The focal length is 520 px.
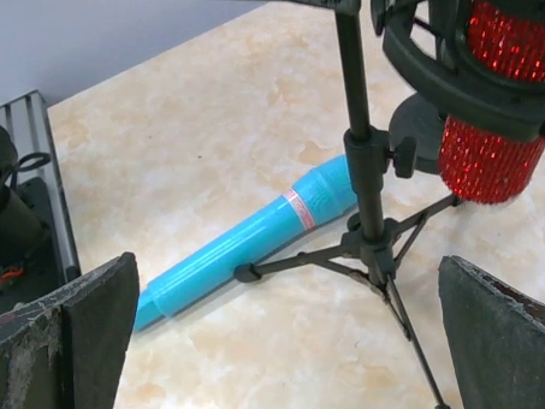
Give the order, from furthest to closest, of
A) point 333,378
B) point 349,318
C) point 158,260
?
point 158,260 → point 349,318 → point 333,378

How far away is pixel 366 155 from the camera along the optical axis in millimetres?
259

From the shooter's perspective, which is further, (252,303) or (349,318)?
(252,303)

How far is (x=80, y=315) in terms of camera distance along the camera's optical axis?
0.110 metres

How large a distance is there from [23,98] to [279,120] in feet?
1.321

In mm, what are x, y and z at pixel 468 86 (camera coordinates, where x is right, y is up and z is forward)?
(59, 36, 154)

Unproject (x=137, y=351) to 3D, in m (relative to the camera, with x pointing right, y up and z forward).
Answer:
(-0.105, -0.115, 0.415)

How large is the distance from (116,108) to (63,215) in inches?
6.95

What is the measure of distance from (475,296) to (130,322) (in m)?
0.090

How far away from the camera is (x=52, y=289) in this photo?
0.472 m

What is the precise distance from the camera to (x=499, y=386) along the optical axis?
102 millimetres

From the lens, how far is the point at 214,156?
0.546 m

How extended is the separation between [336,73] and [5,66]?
0.447m

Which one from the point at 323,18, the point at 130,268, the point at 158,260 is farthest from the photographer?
the point at 323,18

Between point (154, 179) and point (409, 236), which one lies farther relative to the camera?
point (154, 179)

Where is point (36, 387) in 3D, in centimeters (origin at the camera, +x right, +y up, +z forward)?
(-4.1, -3.2, 9.3)

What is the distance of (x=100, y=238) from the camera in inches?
20.12

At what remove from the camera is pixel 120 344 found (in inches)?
5.36

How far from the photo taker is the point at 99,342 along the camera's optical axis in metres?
0.121

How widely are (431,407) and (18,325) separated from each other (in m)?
0.292

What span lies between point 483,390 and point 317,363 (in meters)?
0.264

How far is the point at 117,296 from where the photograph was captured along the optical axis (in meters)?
0.133
